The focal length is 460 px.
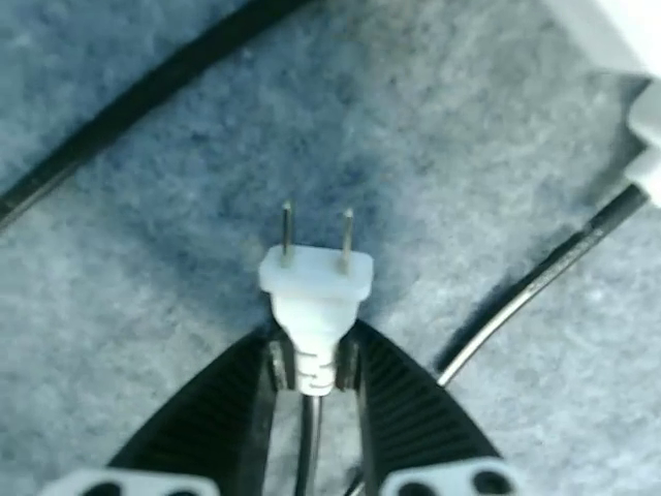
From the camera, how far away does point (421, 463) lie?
0.268ft

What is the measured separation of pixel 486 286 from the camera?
0.380 feet

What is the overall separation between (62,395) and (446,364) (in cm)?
10.6

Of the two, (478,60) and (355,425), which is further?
(355,425)

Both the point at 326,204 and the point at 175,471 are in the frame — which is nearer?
the point at 175,471

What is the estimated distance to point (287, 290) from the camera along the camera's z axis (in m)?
0.102

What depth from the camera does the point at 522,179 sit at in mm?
106

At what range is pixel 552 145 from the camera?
0.336ft

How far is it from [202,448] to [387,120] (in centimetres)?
7.4

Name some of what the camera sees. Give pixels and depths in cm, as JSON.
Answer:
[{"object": "white two-prong plug", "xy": [313, 284], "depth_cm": 10.1}]

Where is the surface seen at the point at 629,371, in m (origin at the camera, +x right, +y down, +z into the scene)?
(0.076, 0.033, 0.124)

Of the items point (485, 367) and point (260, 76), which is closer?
point (260, 76)

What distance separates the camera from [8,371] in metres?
0.125

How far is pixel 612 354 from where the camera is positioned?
121mm

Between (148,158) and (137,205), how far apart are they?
1.2cm

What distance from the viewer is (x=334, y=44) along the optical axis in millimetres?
95

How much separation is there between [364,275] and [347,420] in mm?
51

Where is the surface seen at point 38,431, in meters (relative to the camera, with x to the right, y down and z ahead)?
(-0.088, 0.053, 0.134)
